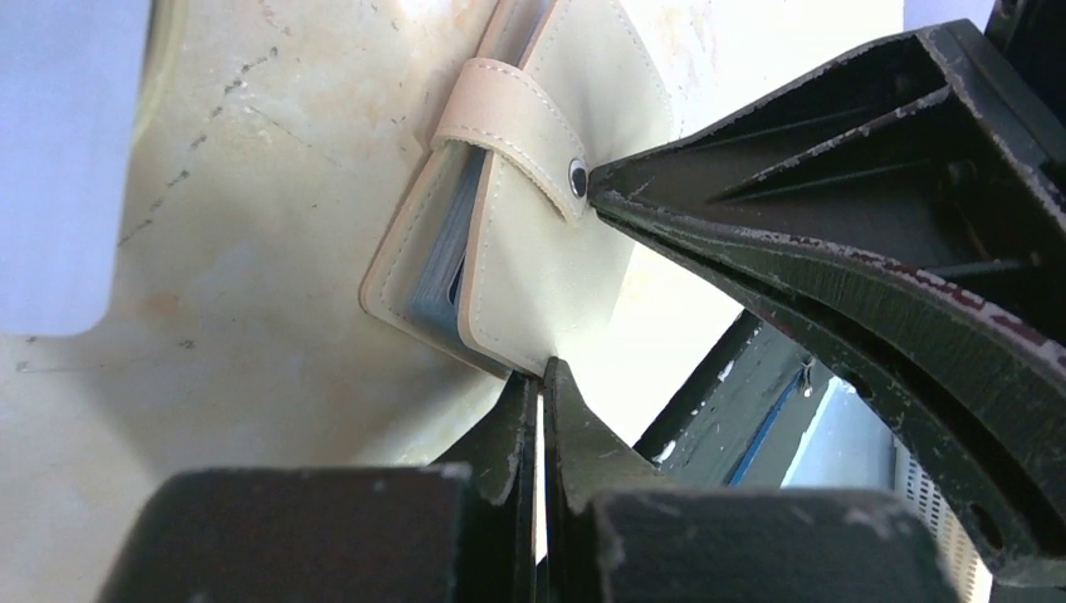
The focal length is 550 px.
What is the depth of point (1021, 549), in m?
0.088
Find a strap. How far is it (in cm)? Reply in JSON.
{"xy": [500, 116], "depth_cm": 12.3}
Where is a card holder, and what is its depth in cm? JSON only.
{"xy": [498, 283], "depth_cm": 12.3}
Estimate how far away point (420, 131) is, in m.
0.128
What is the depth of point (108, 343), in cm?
8.8
